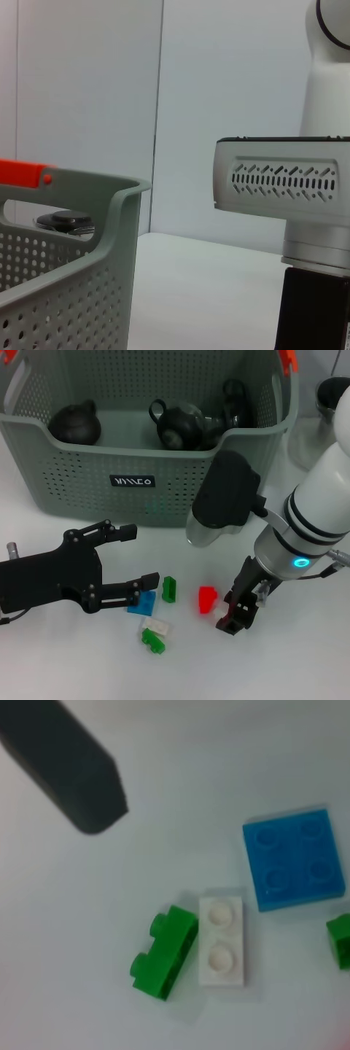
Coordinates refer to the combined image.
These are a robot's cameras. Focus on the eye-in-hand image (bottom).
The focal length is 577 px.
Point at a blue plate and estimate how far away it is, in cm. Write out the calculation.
Pixel: (293, 858)
Opposite edges: (284, 813), (302, 902)
Size in pixels = sqrt((302 - 284)^2 + (902 - 813)^2) = 91 px
Actual size ≈ 3.4 cm
Depth = focal length * actual size / size in pixels = 577 * 3.4 / 91 = 21.6 cm
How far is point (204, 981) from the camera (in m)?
0.198
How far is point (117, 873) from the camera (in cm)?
22.0
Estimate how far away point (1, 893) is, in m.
0.221
